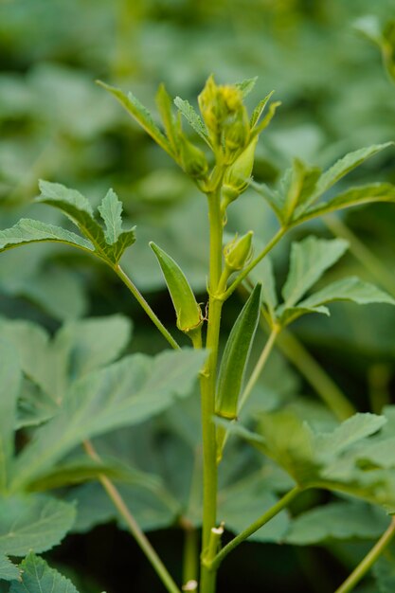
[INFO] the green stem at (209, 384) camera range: 71.9 centimeters
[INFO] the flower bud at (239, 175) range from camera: 71.1 centimeters
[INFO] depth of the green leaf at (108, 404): 65.2 centimeters
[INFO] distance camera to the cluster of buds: 68.3 centimeters
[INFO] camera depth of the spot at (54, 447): 65.5 centimeters
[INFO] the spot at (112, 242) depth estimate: 72.2 centimeters
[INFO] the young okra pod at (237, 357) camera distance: 73.3 centimeters
